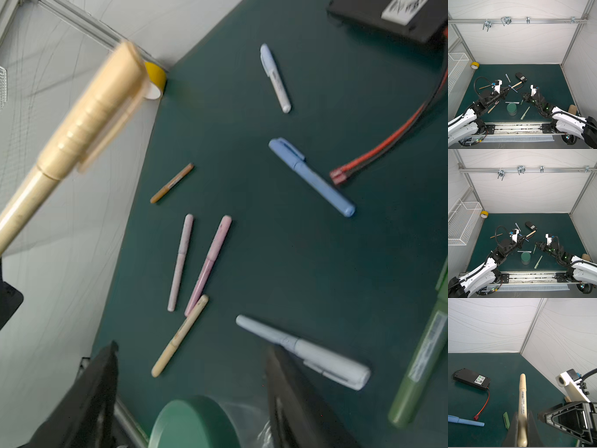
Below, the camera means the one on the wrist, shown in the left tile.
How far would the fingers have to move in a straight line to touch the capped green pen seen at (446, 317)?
0.179 m
